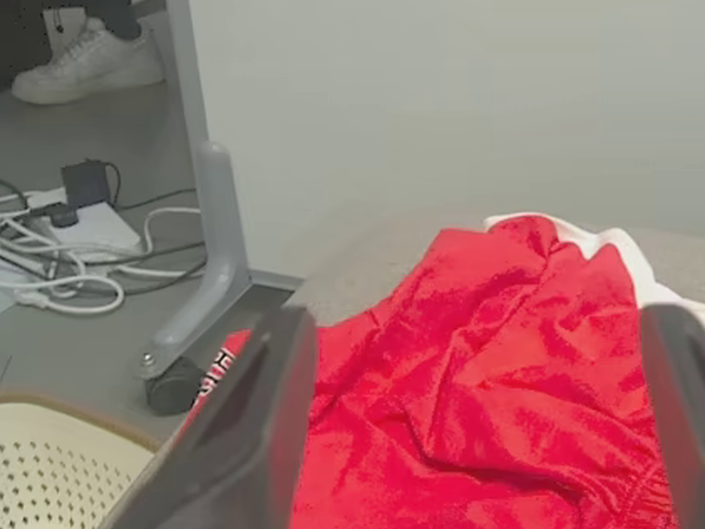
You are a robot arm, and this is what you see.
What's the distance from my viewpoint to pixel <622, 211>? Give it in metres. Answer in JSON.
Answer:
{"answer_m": 0.781}
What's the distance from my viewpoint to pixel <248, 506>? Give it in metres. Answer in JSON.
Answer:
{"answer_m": 0.080}
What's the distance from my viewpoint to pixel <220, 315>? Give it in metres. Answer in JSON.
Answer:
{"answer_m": 0.993}
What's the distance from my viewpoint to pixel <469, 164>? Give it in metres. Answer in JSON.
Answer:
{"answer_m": 0.831}
